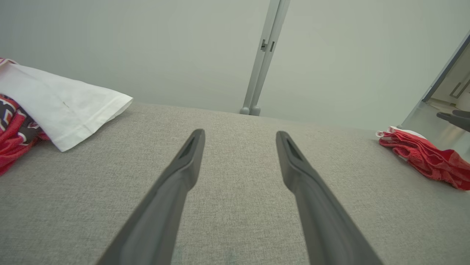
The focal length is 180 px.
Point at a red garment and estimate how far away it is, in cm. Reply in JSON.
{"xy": [423, 153], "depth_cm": 33.5}
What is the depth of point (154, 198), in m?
0.062
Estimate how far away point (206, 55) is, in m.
0.587
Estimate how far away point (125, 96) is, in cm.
28.0
